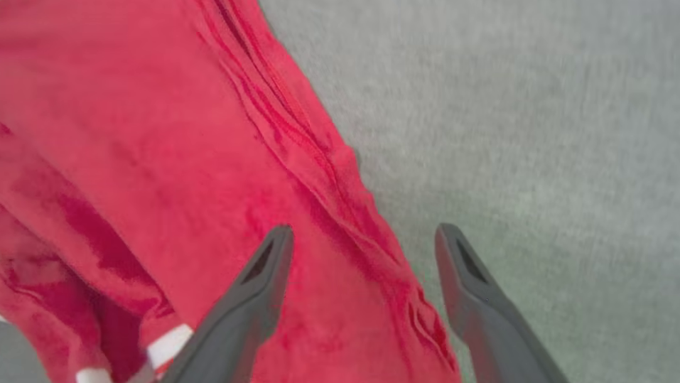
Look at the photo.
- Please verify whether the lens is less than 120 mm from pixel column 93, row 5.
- no
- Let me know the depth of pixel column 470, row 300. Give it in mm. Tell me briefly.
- About 79 mm.
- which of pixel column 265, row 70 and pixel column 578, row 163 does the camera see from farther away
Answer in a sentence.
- Pixel column 265, row 70 is further away.
